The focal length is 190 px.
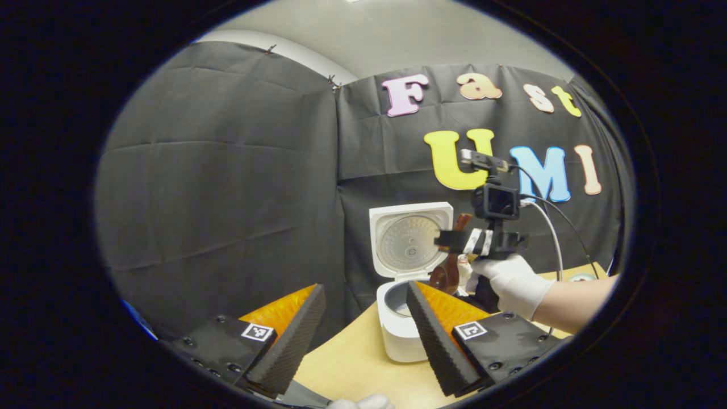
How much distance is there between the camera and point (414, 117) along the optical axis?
908 millimetres

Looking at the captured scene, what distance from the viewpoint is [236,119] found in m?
0.558

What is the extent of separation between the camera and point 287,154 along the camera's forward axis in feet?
2.669

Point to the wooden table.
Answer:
(351, 363)

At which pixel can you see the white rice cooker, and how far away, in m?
[397,329], 0.316 m

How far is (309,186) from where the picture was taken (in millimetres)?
932

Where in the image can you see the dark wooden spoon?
[445,276]

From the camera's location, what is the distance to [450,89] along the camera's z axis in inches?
30.69

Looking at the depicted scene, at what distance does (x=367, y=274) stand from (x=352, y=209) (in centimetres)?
50.6

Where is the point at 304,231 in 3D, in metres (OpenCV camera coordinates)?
(-0.305, 0.134, 0.881)

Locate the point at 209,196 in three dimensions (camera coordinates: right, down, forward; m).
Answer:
(-0.578, -0.051, 0.492)

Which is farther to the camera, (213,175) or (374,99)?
(374,99)

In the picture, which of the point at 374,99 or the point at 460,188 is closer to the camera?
the point at 460,188

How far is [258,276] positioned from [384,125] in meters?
1.134

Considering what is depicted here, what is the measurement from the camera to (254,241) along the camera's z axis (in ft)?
2.146

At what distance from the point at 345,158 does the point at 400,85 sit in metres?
0.695

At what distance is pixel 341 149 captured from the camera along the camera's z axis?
1.125 m

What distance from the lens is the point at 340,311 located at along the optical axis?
1.013 m

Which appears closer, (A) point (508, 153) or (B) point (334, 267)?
(A) point (508, 153)

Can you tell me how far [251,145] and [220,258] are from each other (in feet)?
1.818
